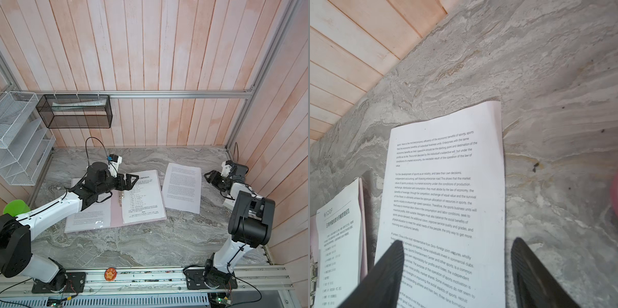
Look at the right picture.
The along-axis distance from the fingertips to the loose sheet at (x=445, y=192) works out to 110 mm.
